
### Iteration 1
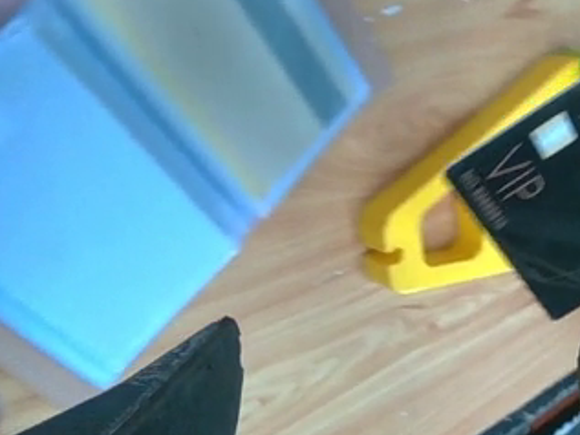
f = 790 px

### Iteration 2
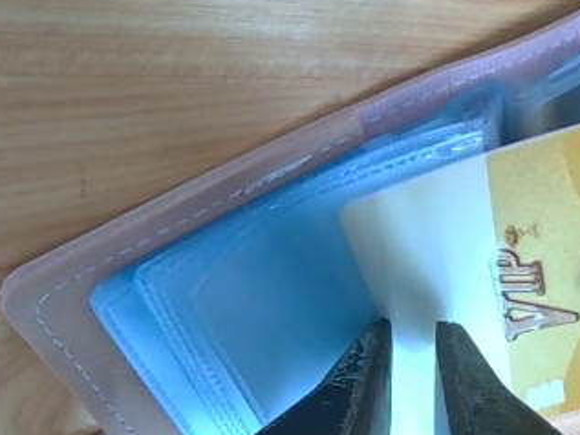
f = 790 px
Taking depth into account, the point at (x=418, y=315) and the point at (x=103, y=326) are six centimetres apart.
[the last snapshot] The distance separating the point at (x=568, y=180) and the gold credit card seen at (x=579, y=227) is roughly one centimetre.
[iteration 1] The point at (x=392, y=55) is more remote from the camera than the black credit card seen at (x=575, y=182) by eleven centimetres.
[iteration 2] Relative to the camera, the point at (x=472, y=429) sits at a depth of nine centimetres.
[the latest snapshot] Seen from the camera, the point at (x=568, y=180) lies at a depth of thirteen centimetres.
